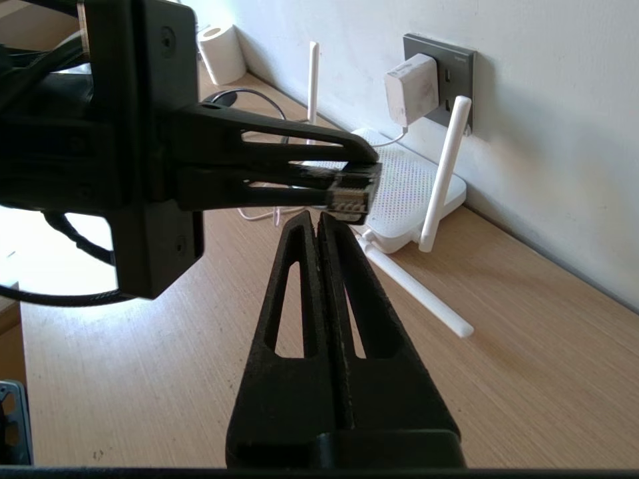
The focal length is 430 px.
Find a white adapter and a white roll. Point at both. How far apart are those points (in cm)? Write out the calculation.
White adapter: at (411, 80), depth: about 41.9 cm
White roll: at (221, 49), depth: about 86.9 cm
Offset across the image: about 33.6 cm
Depth offset = 86.9 - 41.9 = 45.0 cm
Straight-line distance = sqrt(offset across the image^2 + depth offset^2) = sqrt(33.6^2 + 45.0^2) = 56.2 cm
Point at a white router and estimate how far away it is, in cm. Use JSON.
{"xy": [417, 189], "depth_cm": 49.1}
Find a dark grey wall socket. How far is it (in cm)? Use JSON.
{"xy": [454, 63], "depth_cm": 39.5}
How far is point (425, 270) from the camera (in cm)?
45.6
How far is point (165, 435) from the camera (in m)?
0.420
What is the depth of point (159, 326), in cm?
51.8
